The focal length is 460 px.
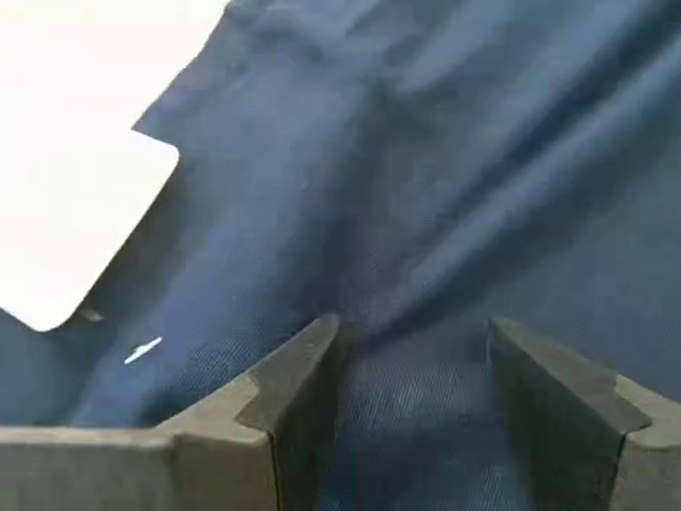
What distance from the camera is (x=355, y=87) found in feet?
0.41

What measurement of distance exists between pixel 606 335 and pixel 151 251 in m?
0.12

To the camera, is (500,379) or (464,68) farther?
(464,68)

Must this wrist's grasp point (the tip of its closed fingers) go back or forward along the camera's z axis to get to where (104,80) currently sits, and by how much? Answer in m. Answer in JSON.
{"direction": "forward", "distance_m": 0.023}

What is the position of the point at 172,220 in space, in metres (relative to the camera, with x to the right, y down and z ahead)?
(-0.044, -0.009, 0.124)

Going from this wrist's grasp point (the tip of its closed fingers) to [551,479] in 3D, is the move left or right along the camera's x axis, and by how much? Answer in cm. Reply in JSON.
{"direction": "right", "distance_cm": 1.9}

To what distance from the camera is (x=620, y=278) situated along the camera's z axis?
0.369ft

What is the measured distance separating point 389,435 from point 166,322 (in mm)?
60

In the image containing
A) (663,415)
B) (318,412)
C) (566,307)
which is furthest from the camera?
(566,307)

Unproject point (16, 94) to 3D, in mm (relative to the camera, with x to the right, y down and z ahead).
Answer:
(-88, -44, 131)

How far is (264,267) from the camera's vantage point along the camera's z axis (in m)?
0.12

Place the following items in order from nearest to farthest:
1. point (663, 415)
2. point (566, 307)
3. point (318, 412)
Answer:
point (663, 415) → point (318, 412) → point (566, 307)

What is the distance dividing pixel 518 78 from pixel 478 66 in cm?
1.2

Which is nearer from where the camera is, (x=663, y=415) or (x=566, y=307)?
(x=663, y=415)

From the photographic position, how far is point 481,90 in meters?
0.13

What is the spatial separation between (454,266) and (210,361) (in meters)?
0.06

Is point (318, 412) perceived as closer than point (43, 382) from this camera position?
Yes

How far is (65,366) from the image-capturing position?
0.12 metres

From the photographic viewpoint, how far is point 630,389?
6.7 centimetres

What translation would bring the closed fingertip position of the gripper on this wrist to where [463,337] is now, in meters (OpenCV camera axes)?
(0.013, 0.000, 0.002)

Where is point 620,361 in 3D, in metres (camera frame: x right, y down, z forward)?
(0.069, 0.026, 0.108)

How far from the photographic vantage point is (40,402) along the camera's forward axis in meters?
0.11

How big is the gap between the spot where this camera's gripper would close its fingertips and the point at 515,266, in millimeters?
33

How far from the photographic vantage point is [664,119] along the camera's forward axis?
4.71 inches

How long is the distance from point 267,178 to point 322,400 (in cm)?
6.1

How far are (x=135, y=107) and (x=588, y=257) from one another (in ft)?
0.42

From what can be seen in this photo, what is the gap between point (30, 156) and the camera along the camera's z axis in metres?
0.13
